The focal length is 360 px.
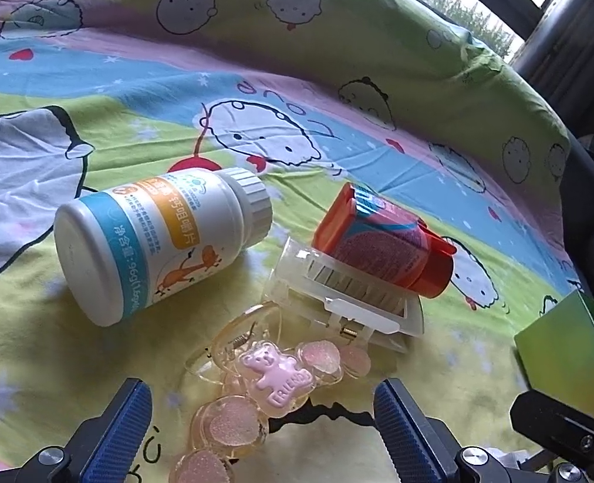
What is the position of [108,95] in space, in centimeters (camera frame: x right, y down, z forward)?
(-13.8, -11.5, 23.2)

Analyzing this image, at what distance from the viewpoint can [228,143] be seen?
0.866 feet

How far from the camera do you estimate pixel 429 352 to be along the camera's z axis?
20.9 cm

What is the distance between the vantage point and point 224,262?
0.519 ft

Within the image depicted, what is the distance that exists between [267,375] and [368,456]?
0.075 m

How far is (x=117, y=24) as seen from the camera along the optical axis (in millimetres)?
349

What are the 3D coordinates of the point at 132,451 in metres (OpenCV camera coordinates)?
(-0.047, 0.060, 0.085)

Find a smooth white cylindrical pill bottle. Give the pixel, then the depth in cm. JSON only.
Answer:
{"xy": [162, 244], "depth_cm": 12.4}

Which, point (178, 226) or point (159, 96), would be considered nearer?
point (178, 226)

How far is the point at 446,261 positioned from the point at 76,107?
0.876ft

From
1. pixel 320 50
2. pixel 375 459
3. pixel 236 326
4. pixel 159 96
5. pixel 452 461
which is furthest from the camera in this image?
pixel 320 50

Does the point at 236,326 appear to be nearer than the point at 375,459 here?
Yes

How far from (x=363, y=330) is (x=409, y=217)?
0.254 ft

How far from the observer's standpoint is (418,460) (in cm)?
7.6

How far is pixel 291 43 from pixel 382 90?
0.151 m

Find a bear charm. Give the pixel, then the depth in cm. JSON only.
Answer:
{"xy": [276, 374], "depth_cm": 11.7}

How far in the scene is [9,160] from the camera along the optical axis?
0.165 metres

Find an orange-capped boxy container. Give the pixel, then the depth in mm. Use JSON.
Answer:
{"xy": [385, 250], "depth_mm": 192}

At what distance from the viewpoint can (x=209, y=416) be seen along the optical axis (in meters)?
0.102

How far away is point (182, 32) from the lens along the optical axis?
1.283 ft
